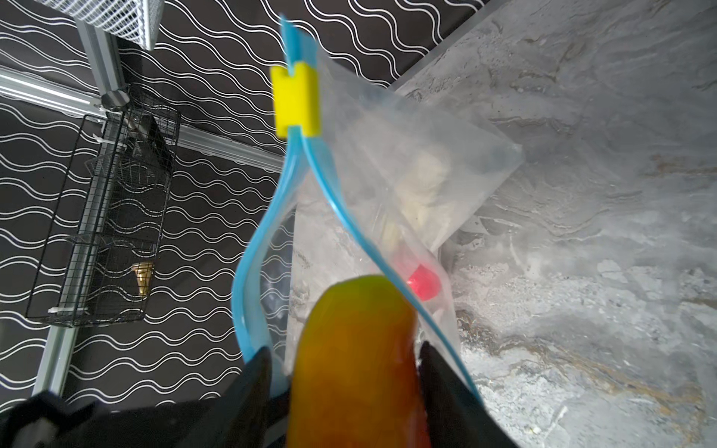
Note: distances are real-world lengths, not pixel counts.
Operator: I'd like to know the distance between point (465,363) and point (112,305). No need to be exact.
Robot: About 0.61 m.
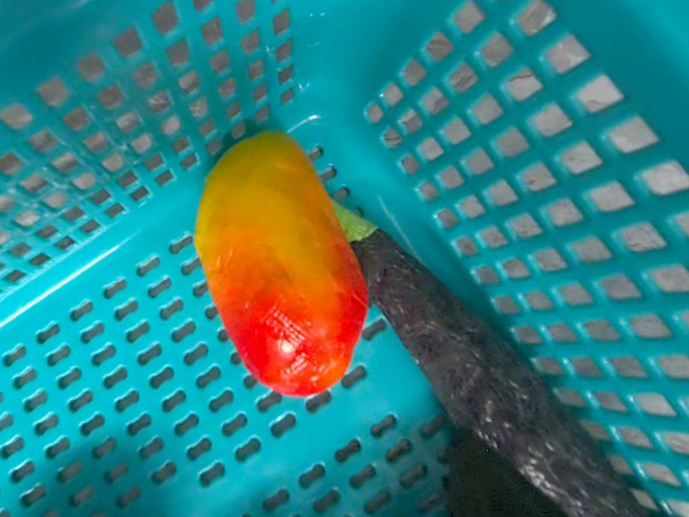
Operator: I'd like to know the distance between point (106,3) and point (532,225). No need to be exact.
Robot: About 0.13 m.
